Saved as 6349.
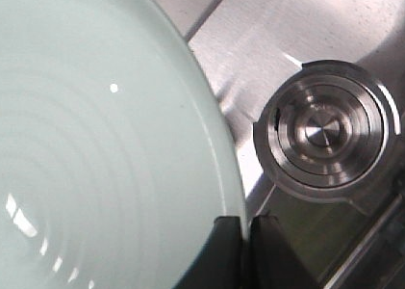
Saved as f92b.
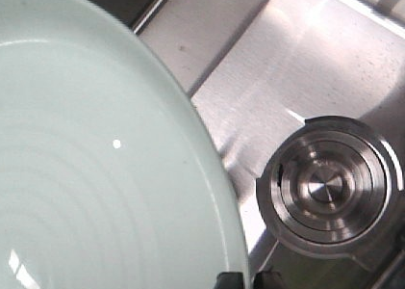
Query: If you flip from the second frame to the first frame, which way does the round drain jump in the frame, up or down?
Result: up
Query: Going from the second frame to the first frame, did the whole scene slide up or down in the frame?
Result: up
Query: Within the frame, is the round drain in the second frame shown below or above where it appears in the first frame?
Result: below
